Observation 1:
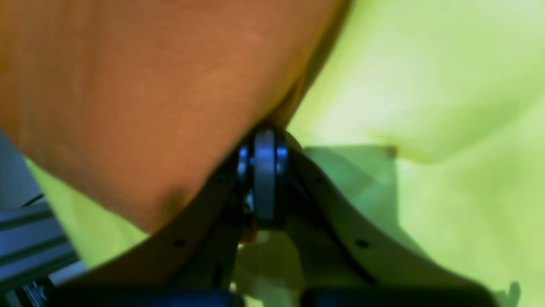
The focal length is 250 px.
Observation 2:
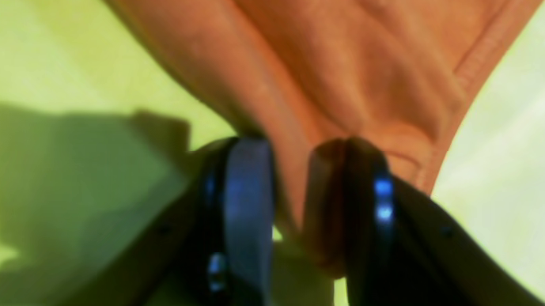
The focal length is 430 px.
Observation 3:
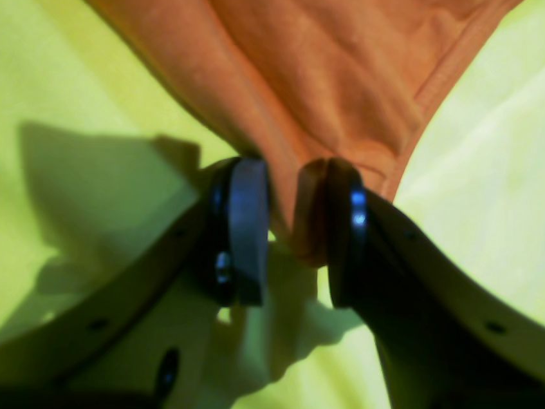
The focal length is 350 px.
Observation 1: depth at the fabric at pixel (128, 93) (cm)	12.1
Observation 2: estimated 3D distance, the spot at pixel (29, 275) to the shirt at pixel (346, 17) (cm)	11.2
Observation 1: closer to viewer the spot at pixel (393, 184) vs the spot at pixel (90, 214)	spot at pixel (393, 184)
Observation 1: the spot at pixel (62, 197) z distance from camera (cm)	15.0
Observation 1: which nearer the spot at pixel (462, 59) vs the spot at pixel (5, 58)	spot at pixel (462, 59)
